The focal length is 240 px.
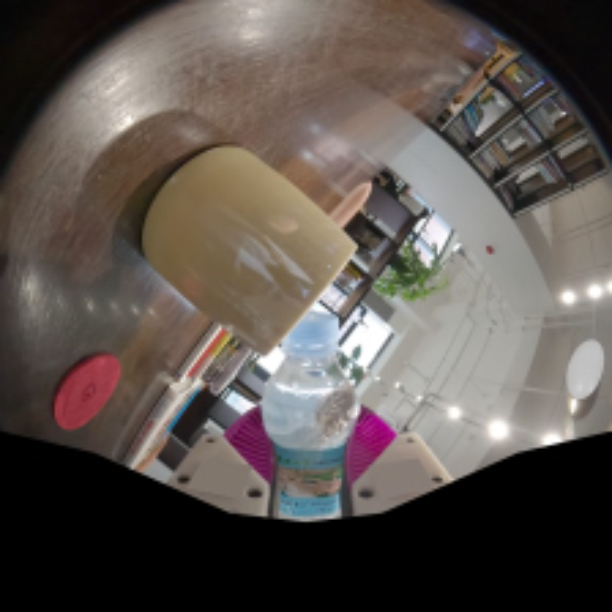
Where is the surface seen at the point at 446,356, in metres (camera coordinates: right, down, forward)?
(3.143, 1.150, 4.622)

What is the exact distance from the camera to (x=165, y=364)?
0.883 feet

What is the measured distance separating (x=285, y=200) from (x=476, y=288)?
640.2 cm

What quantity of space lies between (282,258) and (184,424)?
6.021 ft

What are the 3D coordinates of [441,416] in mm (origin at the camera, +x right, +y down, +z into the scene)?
(2518, 2085, 3587)

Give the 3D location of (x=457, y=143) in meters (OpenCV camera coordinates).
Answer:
(1.502, -1.611, 1.563)

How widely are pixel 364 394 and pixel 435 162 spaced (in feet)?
17.980

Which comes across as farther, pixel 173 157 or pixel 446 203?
pixel 446 203

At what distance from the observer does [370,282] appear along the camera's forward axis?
168.7 cm

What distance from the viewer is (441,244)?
6.416 m

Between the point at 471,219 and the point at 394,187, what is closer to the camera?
the point at 471,219

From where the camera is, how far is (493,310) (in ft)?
12.769

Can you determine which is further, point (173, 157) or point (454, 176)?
point (454, 176)

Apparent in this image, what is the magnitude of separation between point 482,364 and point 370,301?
3.539 metres

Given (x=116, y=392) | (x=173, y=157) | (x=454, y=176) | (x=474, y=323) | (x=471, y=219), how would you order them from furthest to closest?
1. (x=474, y=323)
2. (x=471, y=219)
3. (x=454, y=176)
4. (x=116, y=392)
5. (x=173, y=157)

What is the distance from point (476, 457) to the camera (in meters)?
2.191

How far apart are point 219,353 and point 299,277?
37.2cm

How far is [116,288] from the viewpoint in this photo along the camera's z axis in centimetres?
9.9

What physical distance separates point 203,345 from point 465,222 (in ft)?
10.501

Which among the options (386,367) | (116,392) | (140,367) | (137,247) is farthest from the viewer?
(386,367)

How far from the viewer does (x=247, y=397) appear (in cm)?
148.0

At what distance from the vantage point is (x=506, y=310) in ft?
11.375

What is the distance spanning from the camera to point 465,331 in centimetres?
446.7
